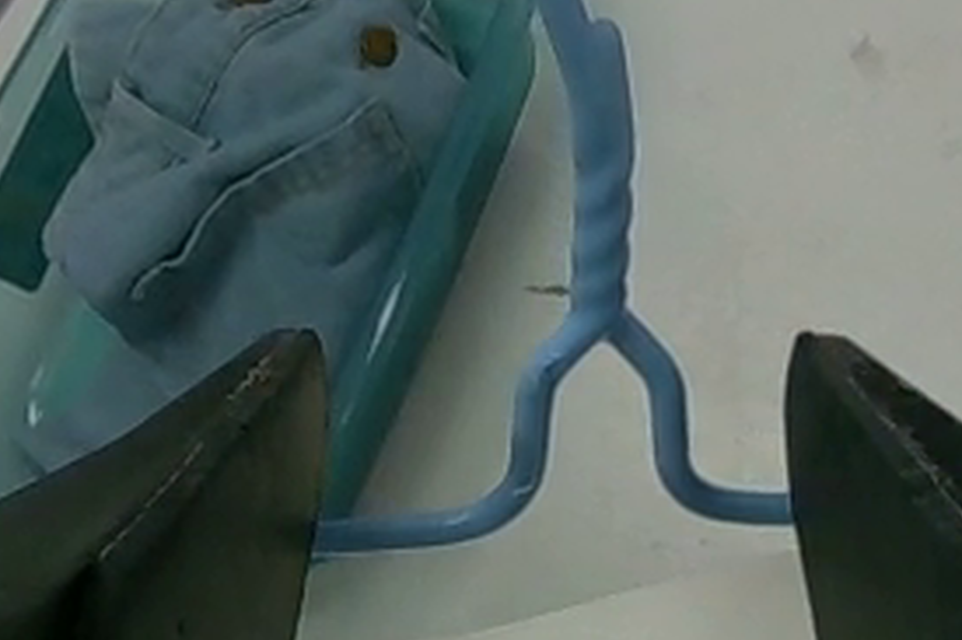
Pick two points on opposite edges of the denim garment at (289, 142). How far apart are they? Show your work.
Actual span: about 18.5 cm
Edge pixels: (45, 240), (461, 74)
Span in pixels = sqrt((461 - 45)^2 + (240 - 74)^2) = 448 px
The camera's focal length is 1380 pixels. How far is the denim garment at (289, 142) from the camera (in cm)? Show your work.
Distance = focal length * actual span / span in pixels = 1380 * 18.5 / 448 = 57.0 cm
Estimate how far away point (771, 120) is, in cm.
60.8
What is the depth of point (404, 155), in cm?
56.0
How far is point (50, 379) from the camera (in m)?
0.659
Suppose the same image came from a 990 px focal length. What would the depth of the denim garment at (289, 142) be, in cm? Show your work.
Distance = focal length * actual span / span in pixels = 990 * 18.5 / 448 = 40.9 cm
